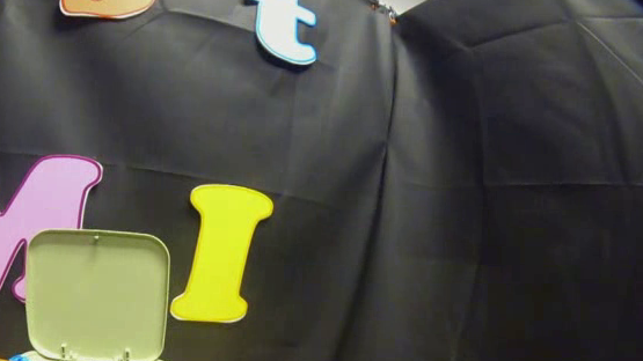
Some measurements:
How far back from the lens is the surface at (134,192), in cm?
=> 57.1 cm
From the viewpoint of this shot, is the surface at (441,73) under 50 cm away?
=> No
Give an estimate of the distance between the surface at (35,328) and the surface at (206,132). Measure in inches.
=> 18.4 in
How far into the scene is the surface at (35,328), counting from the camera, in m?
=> 0.327 m
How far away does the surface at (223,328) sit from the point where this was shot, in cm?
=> 64.5 cm
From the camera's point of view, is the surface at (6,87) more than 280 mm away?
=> Yes
